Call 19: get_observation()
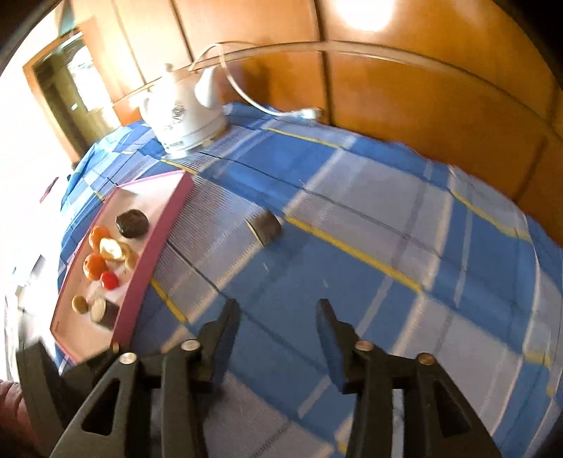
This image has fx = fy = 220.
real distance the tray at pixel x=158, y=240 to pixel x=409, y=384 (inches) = 10.6
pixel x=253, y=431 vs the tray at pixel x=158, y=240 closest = pixel x=253, y=431
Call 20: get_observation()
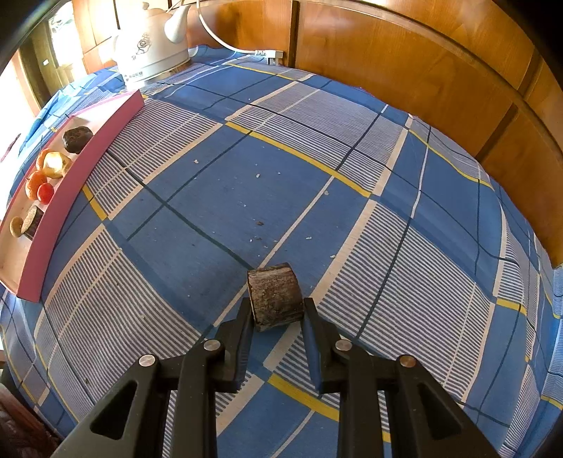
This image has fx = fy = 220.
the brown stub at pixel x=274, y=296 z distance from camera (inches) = 4.2
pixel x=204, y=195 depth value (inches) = 6.3
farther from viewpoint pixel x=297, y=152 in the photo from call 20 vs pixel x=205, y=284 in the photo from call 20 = pixel x=297, y=152 in the photo from call 20
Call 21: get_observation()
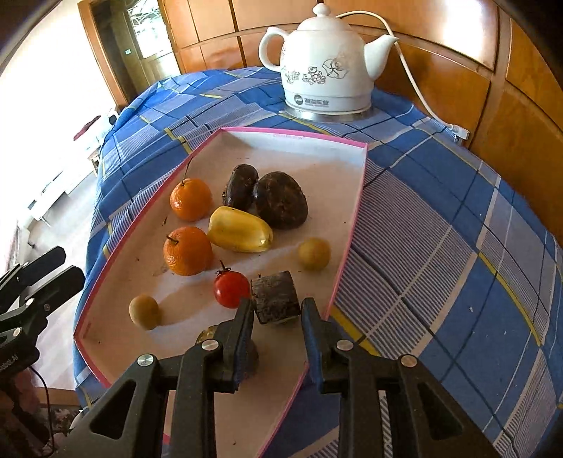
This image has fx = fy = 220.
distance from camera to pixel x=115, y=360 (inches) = 5.3
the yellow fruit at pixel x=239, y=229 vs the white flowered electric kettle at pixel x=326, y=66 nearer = yellow fruit
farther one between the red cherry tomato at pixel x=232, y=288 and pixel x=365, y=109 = pixel x=365, y=109
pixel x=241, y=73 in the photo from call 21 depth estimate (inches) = 20.8
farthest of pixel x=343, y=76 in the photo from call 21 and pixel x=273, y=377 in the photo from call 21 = pixel x=343, y=76 in the photo from call 21
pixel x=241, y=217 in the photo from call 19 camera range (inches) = 10.0
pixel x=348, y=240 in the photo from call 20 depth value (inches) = 5.9
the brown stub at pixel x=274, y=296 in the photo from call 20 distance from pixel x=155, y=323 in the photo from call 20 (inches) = 3.2
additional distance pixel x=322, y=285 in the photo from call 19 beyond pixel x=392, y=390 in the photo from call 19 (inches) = 5.6
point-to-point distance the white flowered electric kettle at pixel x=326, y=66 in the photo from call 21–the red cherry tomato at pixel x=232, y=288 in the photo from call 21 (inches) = 11.4
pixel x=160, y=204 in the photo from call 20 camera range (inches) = 6.1
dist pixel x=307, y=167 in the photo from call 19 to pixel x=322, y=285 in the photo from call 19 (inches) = 6.8
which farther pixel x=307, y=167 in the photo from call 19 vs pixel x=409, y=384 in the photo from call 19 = pixel x=307, y=167 in the photo from call 19
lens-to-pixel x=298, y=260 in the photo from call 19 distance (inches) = 8.3
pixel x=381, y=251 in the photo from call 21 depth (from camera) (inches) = 6.5
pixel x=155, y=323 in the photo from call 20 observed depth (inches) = 4.6
